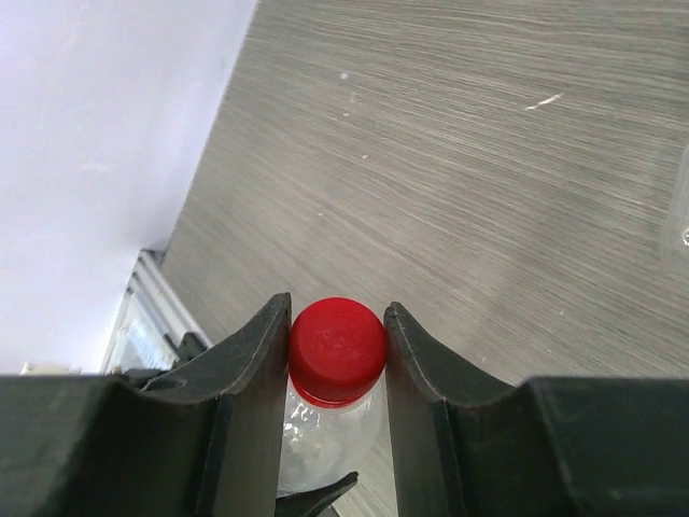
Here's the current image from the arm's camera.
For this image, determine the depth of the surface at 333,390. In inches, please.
Approximately 4.7 inches.
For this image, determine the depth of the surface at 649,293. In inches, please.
Approximately 9.4 inches.
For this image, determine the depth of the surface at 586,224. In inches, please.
Approximately 10.5 inches.
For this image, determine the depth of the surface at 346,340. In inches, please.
Approximately 4.8 inches.
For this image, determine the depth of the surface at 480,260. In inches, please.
Approximately 12.2 inches.
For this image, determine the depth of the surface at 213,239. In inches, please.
Approximately 21.6 inches.
